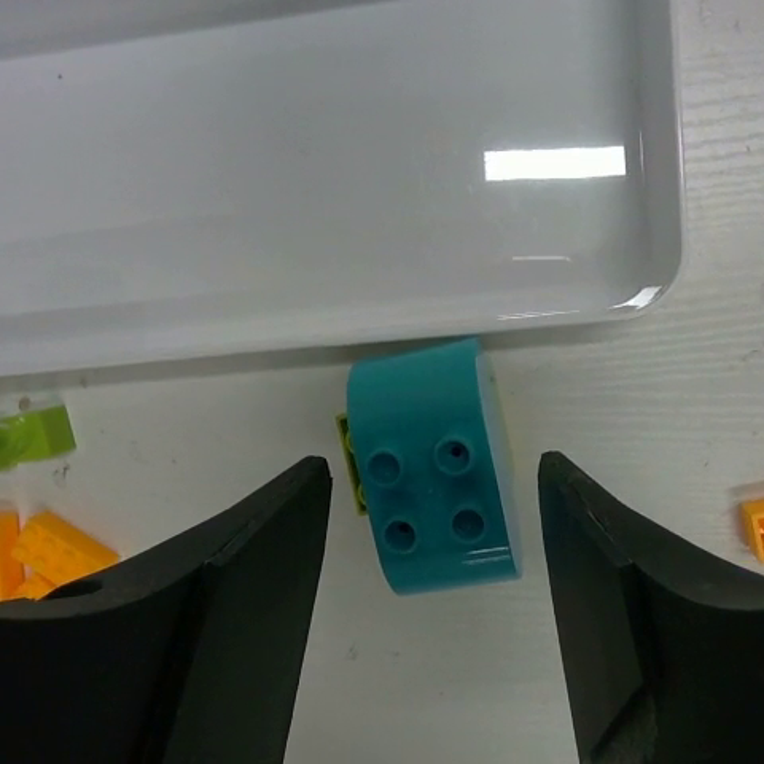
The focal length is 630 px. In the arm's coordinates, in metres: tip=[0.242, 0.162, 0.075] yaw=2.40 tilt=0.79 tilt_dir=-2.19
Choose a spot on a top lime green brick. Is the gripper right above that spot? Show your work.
Top lime green brick: at (35, 436)
Going straight down, the gripper lands at: (433, 467)
Gap right in the image ≈ -0.140 m
Gap up in the image ≈ -0.001 m
Image right, in the arm's axes = (cos(yaw), sin(yaw)) = (cos(2.40), sin(2.40)) = (-0.737, 0.675)
Image up, in the arm's axes = (-sin(yaw), cos(yaw)) = (-0.675, -0.737)
Move = gap right × image right + gap up × image up = -0.140 × (-0.737, 0.675) + (-0.001) × (-0.675, -0.737) = (0.104, -0.094) m
Target = tip + move = (0.242, 0.162) + (0.104, -0.094) = (0.346, 0.068) m
Distance to move = √(0.104² + (-0.094)²) = 0.140 m
Lined up (within 0.02 m)? 0.140 ≥ 0.02, so no
